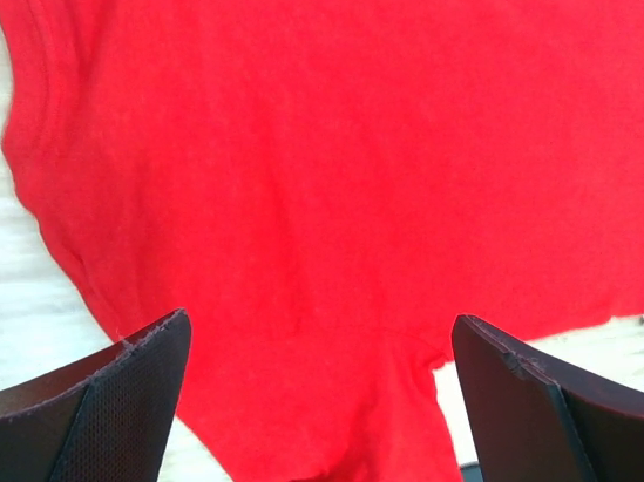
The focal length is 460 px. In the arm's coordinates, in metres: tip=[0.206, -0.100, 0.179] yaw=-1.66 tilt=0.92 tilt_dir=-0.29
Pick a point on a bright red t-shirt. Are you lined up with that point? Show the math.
Bright red t-shirt: pixel (330, 169)
Spot straight below the gripper: (263, 298)
Offset right in the picture ~ 0.045 m
Offset up in the picture ~ 0.088 m
Picture right, in the arm's axes = (cos(yaw), sin(yaw)) = (cos(-1.66), sin(-1.66)) = (-0.089, -0.996)
Picture up, in the arm's axes = (-sin(yaw), cos(yaw)) = (0.996, -0.089)
Move = offset right * picture right + offset up * picture up = 0.045 * (-0.089, -0.996) + 0.088 * (0.996, -0.089) = (0.084, -0.053) m
New position = tip + move = (0.206, -0.100) + (0.084, -0.053) = (0.290, -0.153) m
Distance to move = sqrt(0.084**2 + (-0.053)**2) = 0.099 m
Lined up (within 0.02 m)? 0.099 >= 0.02, so no
